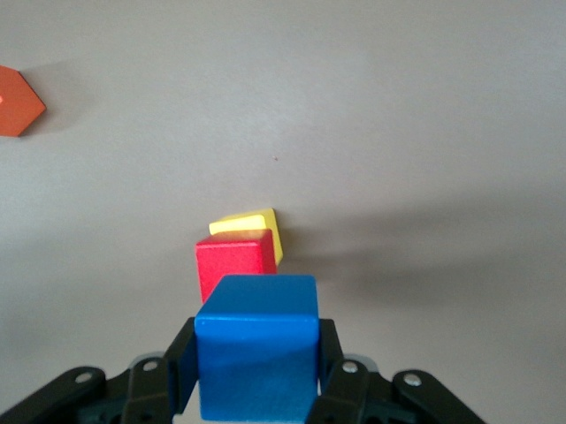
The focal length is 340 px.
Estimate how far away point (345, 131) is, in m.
0.314
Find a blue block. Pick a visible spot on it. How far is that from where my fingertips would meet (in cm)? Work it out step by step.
Where the fingertips would meet: at (262, 337), depth ≈ 16.4 cm
Blue block: at (258, 345), depth ≈ 13.5 cm
Forward = object depth − fingertip depth = 13.5 − 16.4 = -2.9 cm
Right of the fingertips ≈ 0.0 cm
Down from the fingertips ≈ -0.7 cm
Straight-line distance = √(forward² + right² + down²) = √((-2.9)² + 0.0² + (-0.7)²) = 3.0 cm
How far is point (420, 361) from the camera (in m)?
0.336
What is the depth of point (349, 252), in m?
0.330
